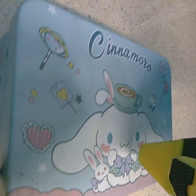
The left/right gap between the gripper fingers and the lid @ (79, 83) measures 0.2 centimeters left.
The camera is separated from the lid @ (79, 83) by 11.4 centimeters.
